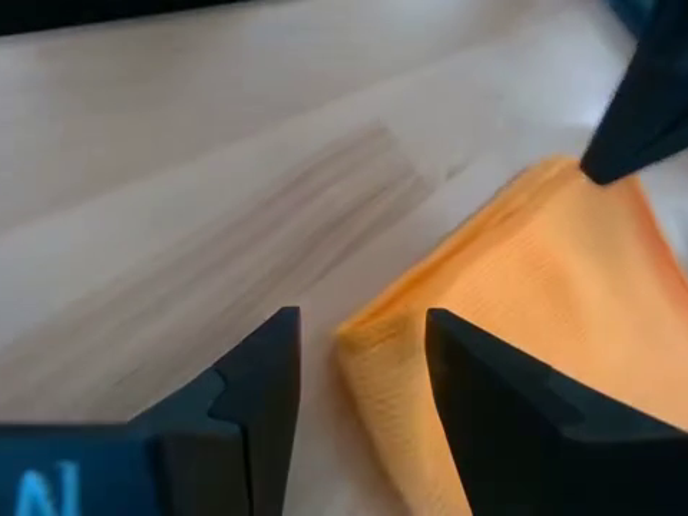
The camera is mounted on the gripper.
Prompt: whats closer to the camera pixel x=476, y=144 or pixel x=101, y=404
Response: Pixel x=101, y=404.

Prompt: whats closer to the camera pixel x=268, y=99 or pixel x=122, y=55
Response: Pixel x=122, y=55.

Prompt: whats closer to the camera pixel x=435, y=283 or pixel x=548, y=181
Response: Pixel x=435, y=283.

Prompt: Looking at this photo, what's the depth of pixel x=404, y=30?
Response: 8.2 inches.

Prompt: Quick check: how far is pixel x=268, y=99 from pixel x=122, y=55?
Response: 1.7 inches.

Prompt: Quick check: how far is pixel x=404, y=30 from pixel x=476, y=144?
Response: 2.4 inches.

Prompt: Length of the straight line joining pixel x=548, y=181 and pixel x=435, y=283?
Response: 3.9 inches.

